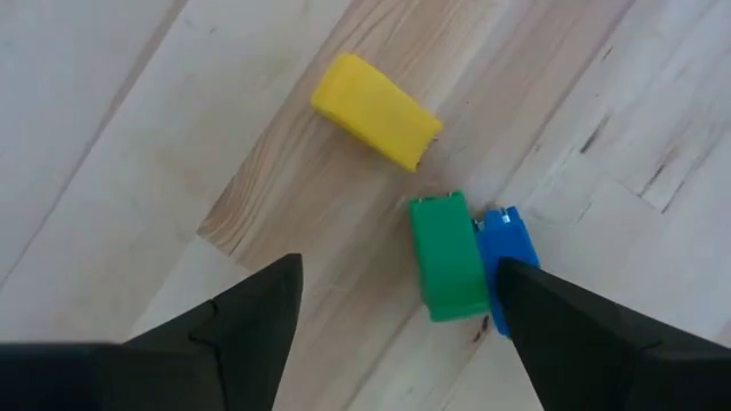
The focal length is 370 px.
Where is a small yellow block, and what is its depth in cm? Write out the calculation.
Pixel: (359, 98)
Endpoints: (325, 75), (429, 144)
Size in the image = sqrt((429 - 325)^2 + (144 - 75)^2) = 125 px
Physical size: about 3.6 cm
Distance = focal length * physical size / size in the image = 370 * 3.6 / 125 = 10.7 cm
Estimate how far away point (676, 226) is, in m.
0.131
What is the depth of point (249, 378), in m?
0.071
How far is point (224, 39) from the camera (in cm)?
12.1
